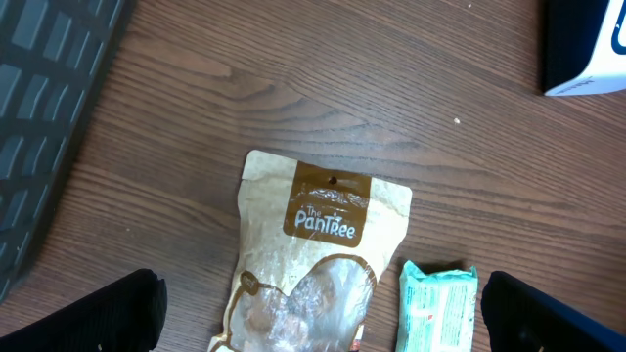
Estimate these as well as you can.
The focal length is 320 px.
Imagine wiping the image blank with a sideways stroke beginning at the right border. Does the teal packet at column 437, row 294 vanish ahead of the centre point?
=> yes
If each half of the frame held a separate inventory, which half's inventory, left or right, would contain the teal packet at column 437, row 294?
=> right
